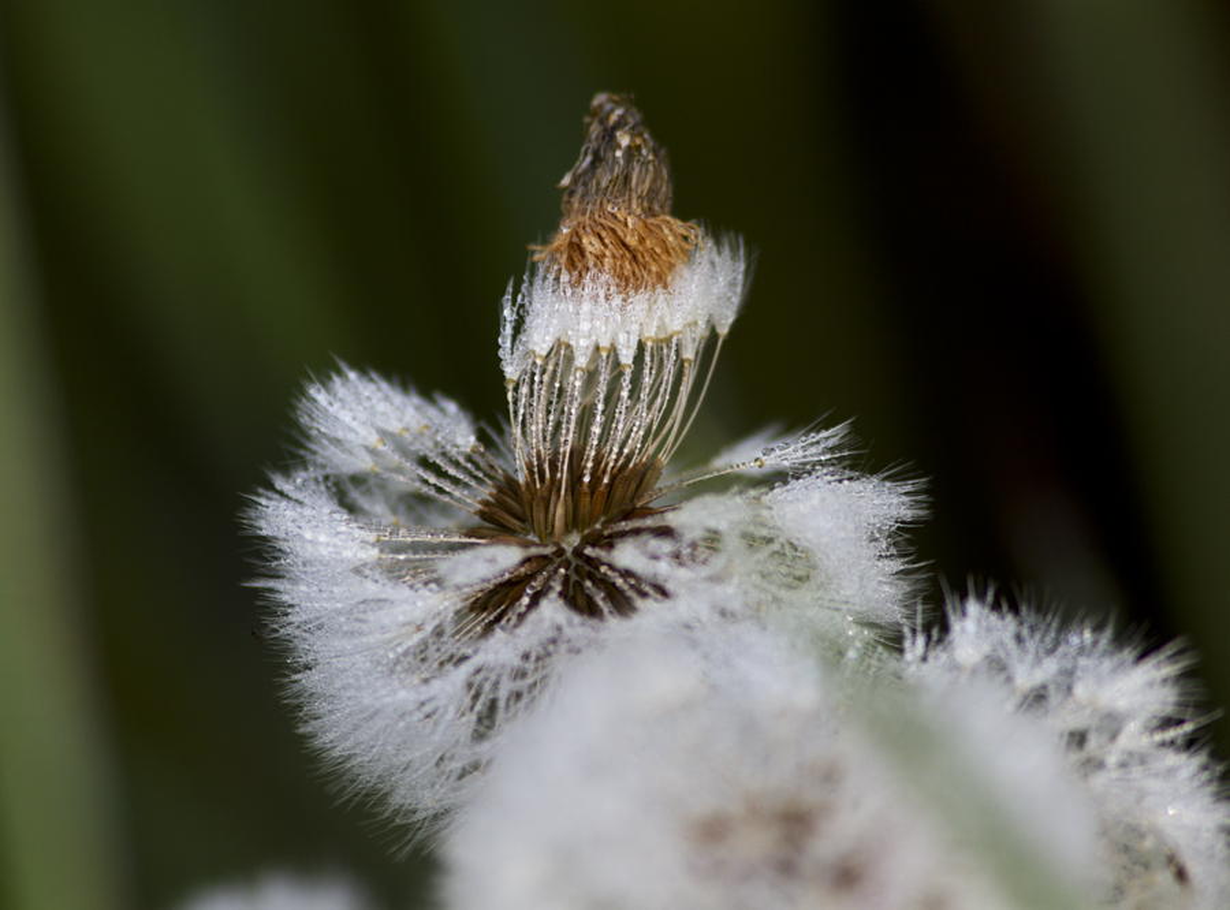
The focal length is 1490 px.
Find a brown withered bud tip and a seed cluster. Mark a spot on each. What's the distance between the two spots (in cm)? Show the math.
Brown withered bud tip: at (618, 207), depth ≈ 6.8 cm
Seed cluster: at (566, 541), depth ≈ 6.7 cm
Difference in the image plane ≈ 1.5 cm
Depth difference = 6.8 − 6.7 = 0.1 cm
Straight-line distance = √(difference in the image plane² + depth difference²) = √(1.5² + 0.1²) = 1.5 cm
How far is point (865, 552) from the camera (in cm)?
6.6
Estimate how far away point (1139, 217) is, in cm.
8.3
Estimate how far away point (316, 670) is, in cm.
6.7
